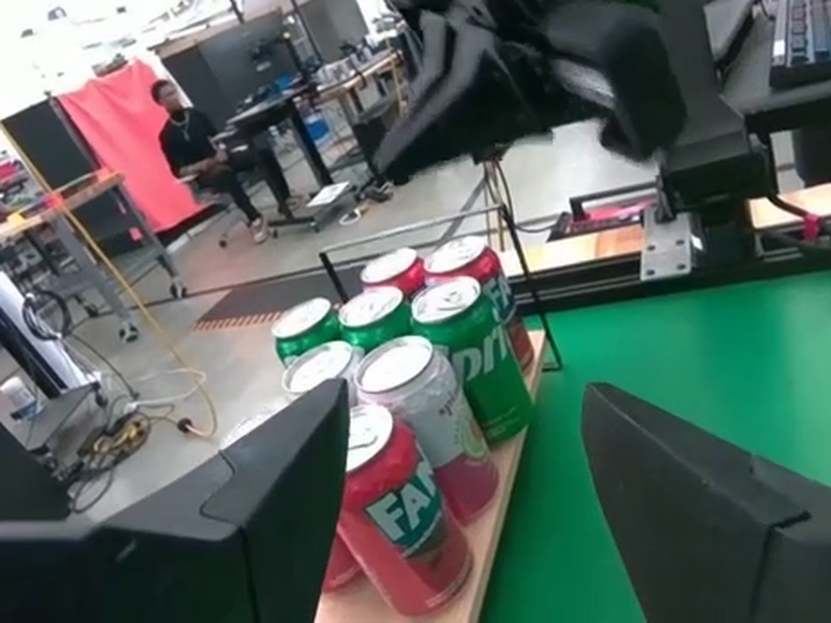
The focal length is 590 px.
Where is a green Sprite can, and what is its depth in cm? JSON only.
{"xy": [306, 327], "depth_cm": 47.8}
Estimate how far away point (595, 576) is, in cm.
37.8
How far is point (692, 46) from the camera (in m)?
0.508
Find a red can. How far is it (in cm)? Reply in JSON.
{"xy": [398, 530], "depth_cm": 31.3}
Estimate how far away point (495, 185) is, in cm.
120.2
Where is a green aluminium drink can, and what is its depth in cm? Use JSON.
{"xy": [454, 316], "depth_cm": 39.9}
